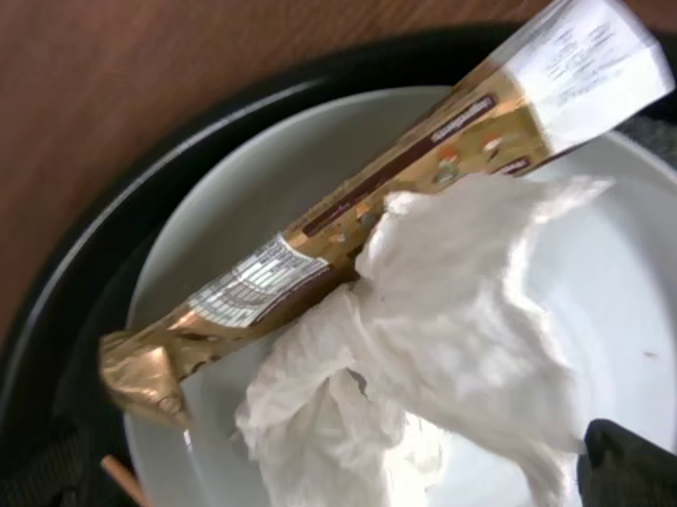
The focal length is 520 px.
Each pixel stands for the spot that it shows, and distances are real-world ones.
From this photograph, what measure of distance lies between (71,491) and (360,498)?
0.078 m

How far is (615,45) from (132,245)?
151 millimetres

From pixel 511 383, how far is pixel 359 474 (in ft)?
0.226

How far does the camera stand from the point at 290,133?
5.75 inches

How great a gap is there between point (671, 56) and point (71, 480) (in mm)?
156

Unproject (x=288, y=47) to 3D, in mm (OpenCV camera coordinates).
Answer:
(-16, -67, 169)

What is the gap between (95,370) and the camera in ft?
0.638

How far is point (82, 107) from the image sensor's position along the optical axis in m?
0.190

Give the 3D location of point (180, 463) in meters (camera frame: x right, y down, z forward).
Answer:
(-0.054, 0.071, 0.175)

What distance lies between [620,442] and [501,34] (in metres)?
0.101

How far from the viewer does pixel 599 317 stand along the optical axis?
14.9 cm

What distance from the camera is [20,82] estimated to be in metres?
0.195

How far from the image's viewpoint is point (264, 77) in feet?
0.564

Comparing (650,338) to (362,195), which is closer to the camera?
(362,195)

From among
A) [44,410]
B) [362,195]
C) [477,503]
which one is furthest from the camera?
[44,410]

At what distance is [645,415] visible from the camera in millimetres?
149

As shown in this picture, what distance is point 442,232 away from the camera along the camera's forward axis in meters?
0.098

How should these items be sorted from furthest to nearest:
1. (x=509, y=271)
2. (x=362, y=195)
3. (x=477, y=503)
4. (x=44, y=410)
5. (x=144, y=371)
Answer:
1. (x=44, y=410)
2. (x=477, y=503)
3. (x=144, y=371)
4. (x=362, y=195)
5. (x=509, y=271)

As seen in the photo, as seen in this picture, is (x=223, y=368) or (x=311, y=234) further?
(x=223, y=368)

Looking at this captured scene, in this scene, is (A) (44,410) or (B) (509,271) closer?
(B) (509,271)

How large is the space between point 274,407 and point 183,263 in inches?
2.11

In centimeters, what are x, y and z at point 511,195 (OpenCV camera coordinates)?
(3.0, -1.0, 9.1)

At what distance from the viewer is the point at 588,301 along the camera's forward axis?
14.9cm
